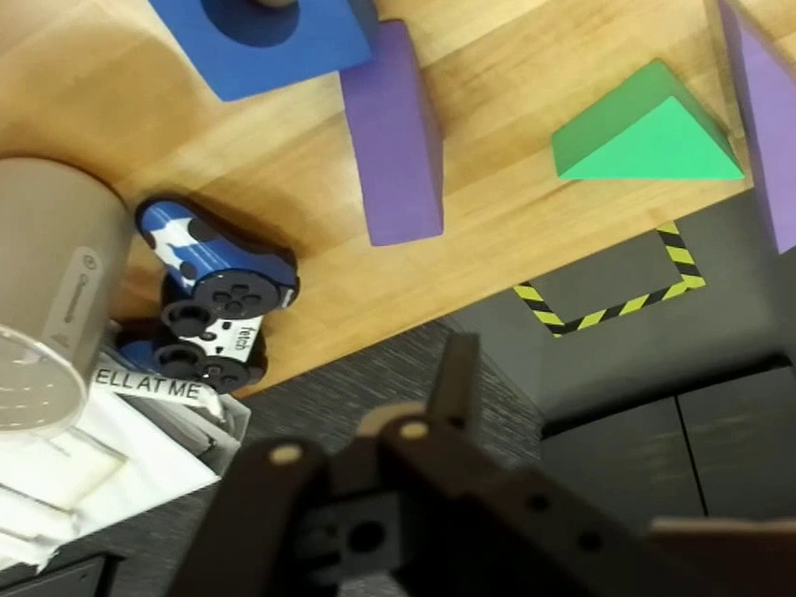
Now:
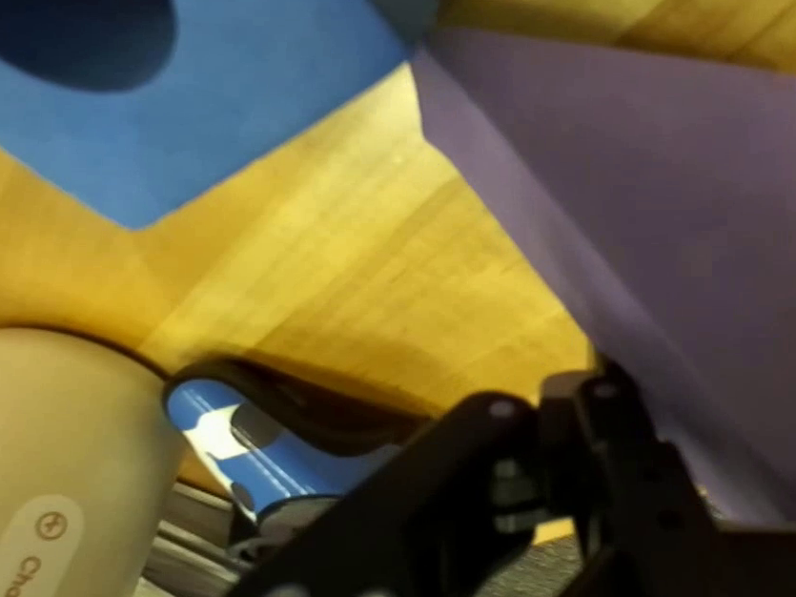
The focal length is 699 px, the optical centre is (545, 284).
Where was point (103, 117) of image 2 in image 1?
[245, 55]
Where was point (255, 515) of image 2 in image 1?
[193, 282]
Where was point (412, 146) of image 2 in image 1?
[332, 89]
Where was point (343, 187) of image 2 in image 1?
[292, 104]
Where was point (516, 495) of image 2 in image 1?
on the gripper
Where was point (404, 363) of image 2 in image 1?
[288, 210]
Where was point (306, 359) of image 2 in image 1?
[229, 201]
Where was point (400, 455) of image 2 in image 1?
on the gripper
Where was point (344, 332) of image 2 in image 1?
[260, 185]
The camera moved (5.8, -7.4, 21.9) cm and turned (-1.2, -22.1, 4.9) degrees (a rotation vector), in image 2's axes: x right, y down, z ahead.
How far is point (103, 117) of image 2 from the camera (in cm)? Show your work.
Match in image 1: (245, 55)
Lens distortion: small
With the camera's turn undone = (245, 55) rotated by (1.2, 22.1, -4.9) degrees = (513, 72)
Parallax in x = 513 - 103 = 410 px
Pixels from centre = 513 - 545 = -32 px
Depth = (focal length * move right - pixels from centre * move ahead) / parallax = (699 * 5.8 - (-32) * 21.9) / 410 = (4054.2 - (-700.8)) / 410 = 4755 / 410 = 11.6 cm
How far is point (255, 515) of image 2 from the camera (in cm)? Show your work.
Match in image 1: (193, 282)
Lens distortion: small
With the camera's turn undone = (193, 282) rotated by (1.2, 22.1, -4.9) degrees = (489, 284)
Parallax in x = 489 - 255 = 234 px
Pixels from centre = 489 - 545 = -56 px
Depth = (focal length * move right - pixels from centre * move ahead) / parallax = (699 * 5.8 - (-56) * 21.9) / 234 = (4054.2 - (-1226.4)) / 234 = 5280.6 / 234 = 22.6 cm
